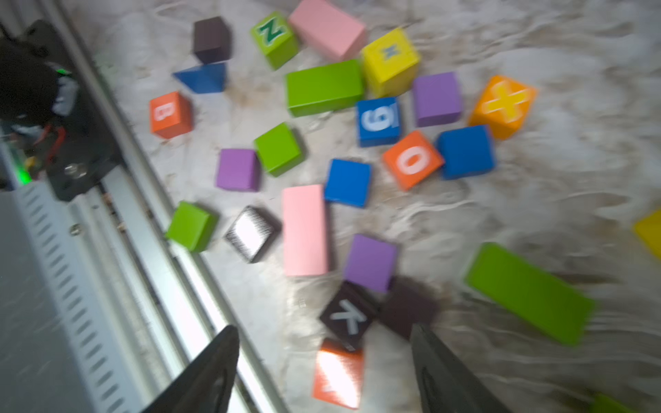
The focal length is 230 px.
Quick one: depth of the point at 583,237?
~5.8 in
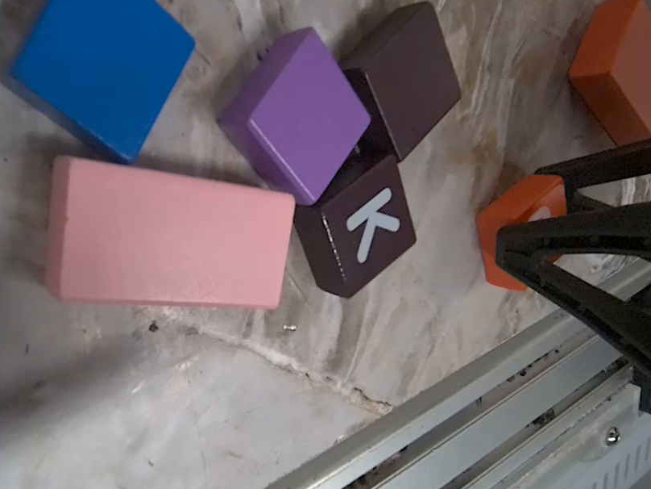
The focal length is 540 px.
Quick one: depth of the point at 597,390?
~12.3 in
